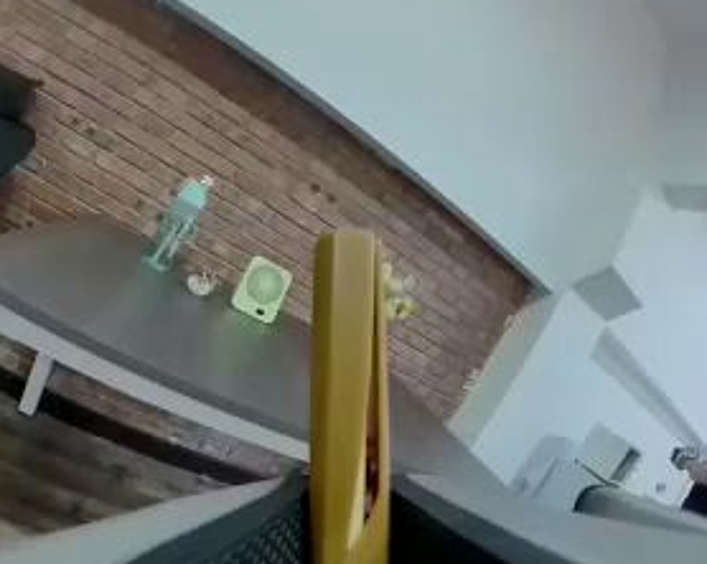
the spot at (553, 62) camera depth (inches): 55.7
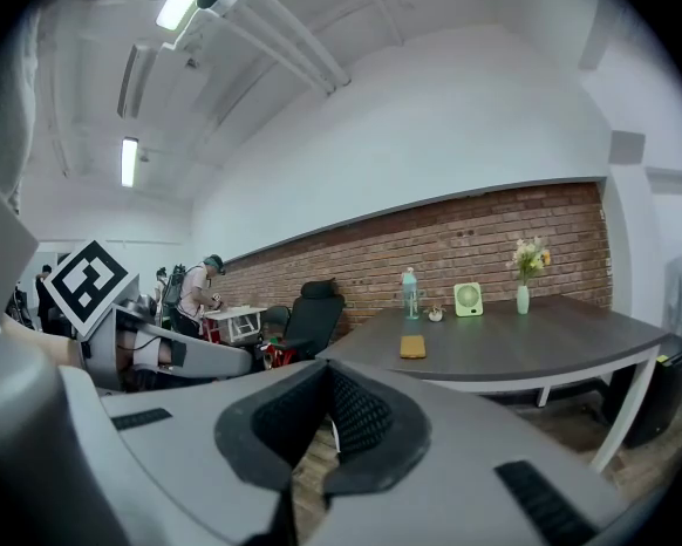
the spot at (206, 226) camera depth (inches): 103.6
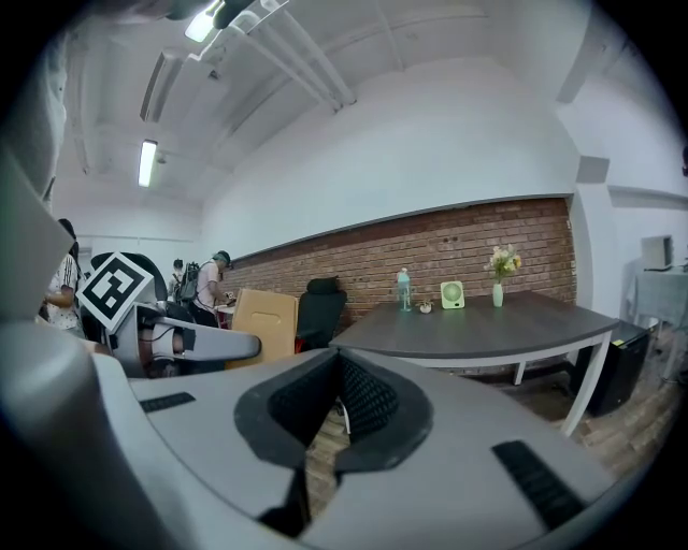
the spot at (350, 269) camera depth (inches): 57.7
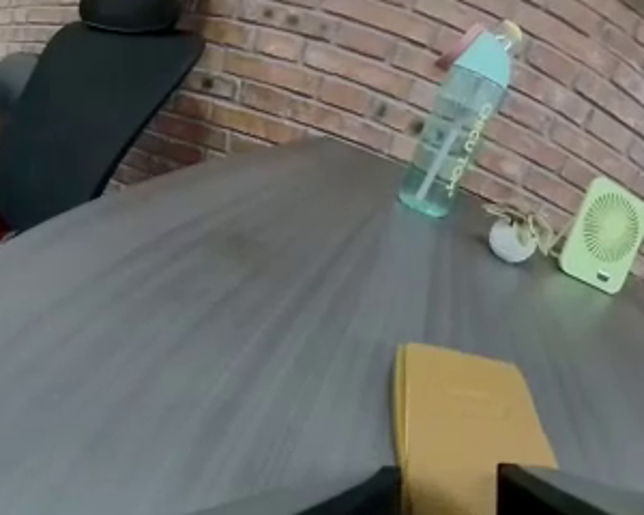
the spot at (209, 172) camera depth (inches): 14.7
